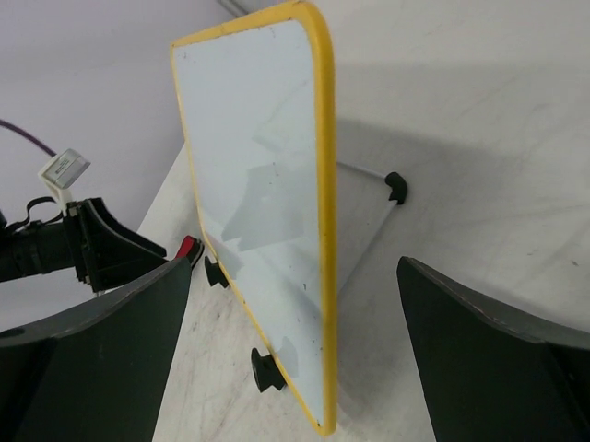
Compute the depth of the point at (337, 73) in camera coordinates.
397 millimeters
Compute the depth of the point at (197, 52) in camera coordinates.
268 millimeters
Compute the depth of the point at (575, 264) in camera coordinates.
161 millimeters
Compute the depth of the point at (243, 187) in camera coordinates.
228 millimeters
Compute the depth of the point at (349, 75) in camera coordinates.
376 millimeters
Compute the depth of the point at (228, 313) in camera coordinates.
374 millimeters
